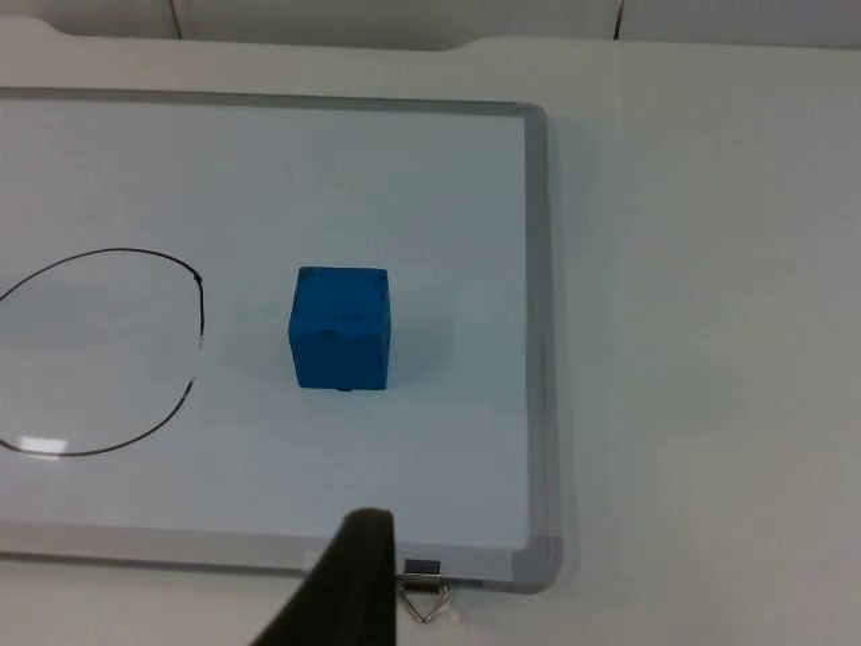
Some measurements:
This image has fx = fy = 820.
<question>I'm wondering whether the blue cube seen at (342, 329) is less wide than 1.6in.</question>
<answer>no</answer>
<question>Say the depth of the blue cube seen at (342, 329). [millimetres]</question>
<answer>about 422mm</answer>
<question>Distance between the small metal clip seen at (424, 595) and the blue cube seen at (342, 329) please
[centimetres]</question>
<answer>about 13.8cm</answer>
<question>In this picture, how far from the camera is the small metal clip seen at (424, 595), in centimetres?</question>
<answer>about 39.1cm</answer>
